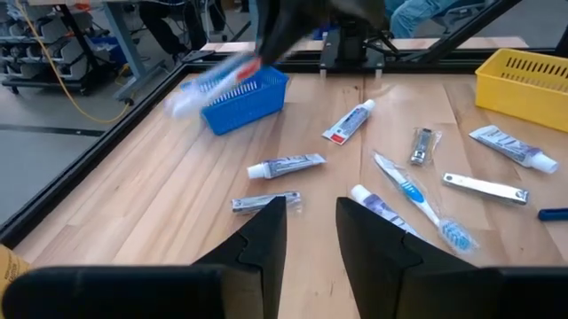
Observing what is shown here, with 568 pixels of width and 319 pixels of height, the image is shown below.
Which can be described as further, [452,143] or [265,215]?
[452,143]

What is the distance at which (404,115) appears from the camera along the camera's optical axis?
0.45 m

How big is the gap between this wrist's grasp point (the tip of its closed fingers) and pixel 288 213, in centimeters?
22.5

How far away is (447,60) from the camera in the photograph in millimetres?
542

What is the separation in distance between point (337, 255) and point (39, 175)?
2132 mm

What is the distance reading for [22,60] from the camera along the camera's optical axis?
234.2cm

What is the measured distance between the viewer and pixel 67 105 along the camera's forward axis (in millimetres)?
2408

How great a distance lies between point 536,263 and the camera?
0.26 metres

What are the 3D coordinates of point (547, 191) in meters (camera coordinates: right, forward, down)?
(0.292, 0.318, 0.033)

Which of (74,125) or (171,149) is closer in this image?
(171,149)

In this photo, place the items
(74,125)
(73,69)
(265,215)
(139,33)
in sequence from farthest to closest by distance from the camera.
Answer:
(139,33), (73,69), (74,125), (265,215)

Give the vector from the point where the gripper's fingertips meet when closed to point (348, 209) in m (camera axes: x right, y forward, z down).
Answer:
(0.010, -0.019, -0.004)

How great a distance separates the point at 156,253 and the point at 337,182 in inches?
8.75

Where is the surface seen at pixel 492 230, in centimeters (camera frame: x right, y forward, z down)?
(20.9, 29.0, 7.0)

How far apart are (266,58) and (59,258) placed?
0.32m

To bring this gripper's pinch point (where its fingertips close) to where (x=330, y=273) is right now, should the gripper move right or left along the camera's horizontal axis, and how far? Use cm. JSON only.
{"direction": "right", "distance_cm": 3.2}

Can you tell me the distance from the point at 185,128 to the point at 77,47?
8.666 feet

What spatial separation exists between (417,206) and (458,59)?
1.240ft

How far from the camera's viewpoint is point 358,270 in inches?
3.20

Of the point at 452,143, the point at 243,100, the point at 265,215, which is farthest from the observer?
the point at 243,100

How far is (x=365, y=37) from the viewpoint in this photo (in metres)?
0.55

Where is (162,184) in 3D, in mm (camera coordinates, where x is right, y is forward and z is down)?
(-167, 387, 31)

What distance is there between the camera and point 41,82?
7.886ft

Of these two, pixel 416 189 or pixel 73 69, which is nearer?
pixel 416 189

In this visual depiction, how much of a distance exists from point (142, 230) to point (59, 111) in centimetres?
266.3

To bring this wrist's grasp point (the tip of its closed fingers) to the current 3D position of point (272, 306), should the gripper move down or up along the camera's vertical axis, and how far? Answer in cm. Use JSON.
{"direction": "down", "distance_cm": 1.9}

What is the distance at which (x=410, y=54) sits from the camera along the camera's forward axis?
1.862 ft
